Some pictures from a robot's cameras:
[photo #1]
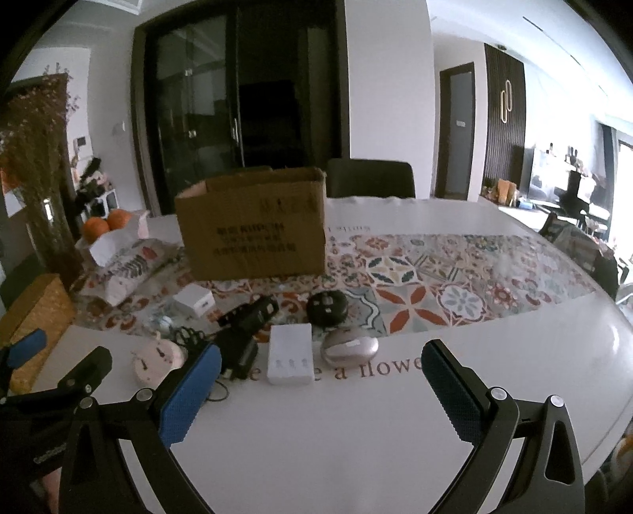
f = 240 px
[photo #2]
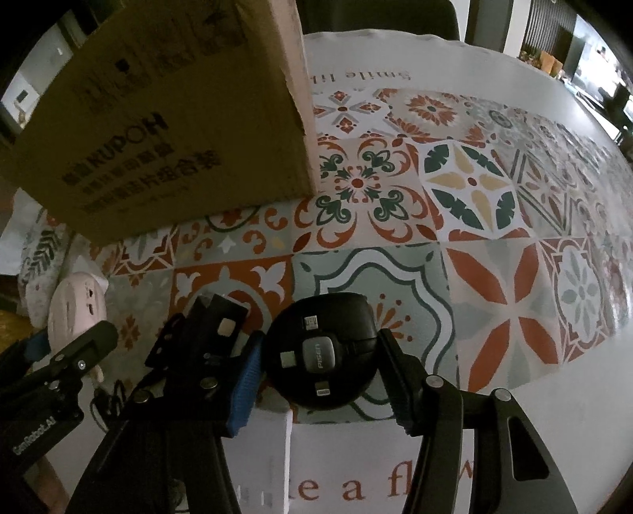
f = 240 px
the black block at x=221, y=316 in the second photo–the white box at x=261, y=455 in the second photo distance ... 3.0 inches
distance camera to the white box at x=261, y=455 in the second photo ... 3.8 inches
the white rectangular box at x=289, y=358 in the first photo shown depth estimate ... 9.6 inches
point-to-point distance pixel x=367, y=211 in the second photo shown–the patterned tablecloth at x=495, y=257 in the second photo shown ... 3.6 inches
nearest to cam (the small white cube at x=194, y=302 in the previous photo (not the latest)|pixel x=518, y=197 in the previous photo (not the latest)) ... the small white cube at x=194, y=302 in the previous photo (not the latest)
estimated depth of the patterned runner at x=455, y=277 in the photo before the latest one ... 15.0 inches
